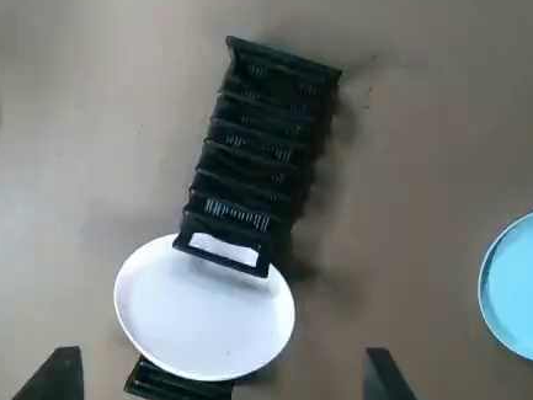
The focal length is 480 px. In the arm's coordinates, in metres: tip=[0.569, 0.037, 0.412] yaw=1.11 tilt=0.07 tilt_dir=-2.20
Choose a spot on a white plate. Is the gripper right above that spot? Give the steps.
White plate: pixel (204, 308)
Spot straight below the gripper: (268, 199)
Offset right in the image ~ -0.066 m
Offset up in the image ~ -0.108 m
Image right, in the arm's axes = (cos(yaw), sin(yaw)) = (cos(1.11), sin(1.11)) = (0.445, 0.896)
Image up, in the arm's axes = (-sin(yaw), cos(yaw)) = (-0.896, 0.445)
Move = offset right * image right + offset up * image up = -0.066 * (0.445, 0.896) + (-0.108) * (-0.896, 0.445) = (0.067, -0.107) m
New position = tip + move = (0.569, 0.037) + (0.067, -0.107) = (0.636, -0.070) m
Length of the move = sqrt(0.067**2 + (-0.107)**2) = 0.126 m
Lined up (within 0.02 m)? 0.126 >= 0.02, so no
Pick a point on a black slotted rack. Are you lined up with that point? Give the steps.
Black slotted rack: pixel (264, 134)
Spot straight below the gripper: (268, 199)
Offset right in the image ~ -0.004 m
Offset up in the image ~ 0.072 m
Image right, in the arm's axes = (cos(yaw), sin(yaw)) = (cos(1.11), sin(1.11)) = (0.445, 0.896)
Image up, in the arm's axes = (-sin(yaw), cos(yaw)) = (-0.896, 0.445)
Move = offset right * image right + offset up * image up = -0.004 * (0.445, 0.896) + 0.072 * (-0.896, 0.445) = (-0.066, 0.028) m
New position = tip + move = (0.569, 0.037) + (-0.066, 0.028) = (0.503, 0.065) m
Length of the move = sqrt((-0.066)**2 + 0.028**2) = 0.072 m
Lined up (within 0.02 m)? 0.072 >= 0.02, so no
